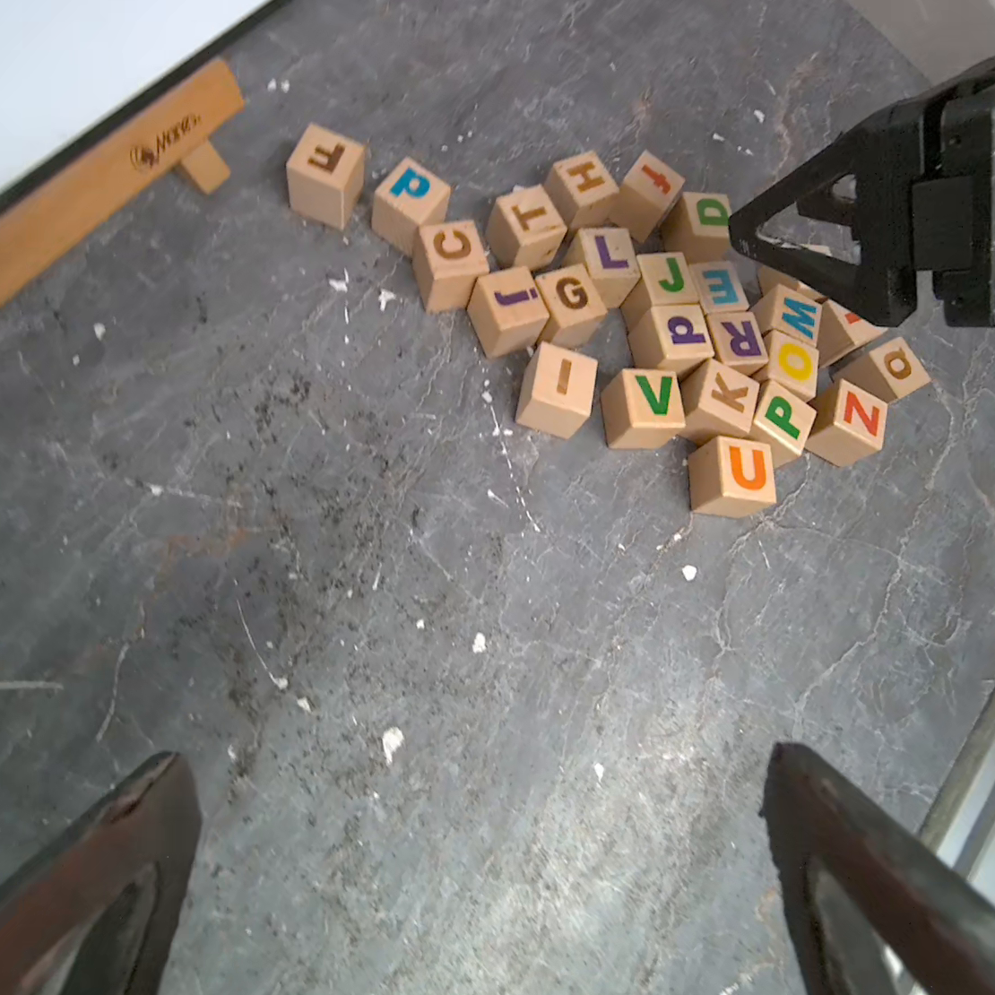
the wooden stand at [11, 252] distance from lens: 22.4 cm
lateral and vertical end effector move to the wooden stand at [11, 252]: left by 17.5 cm, up by 4.8 cm
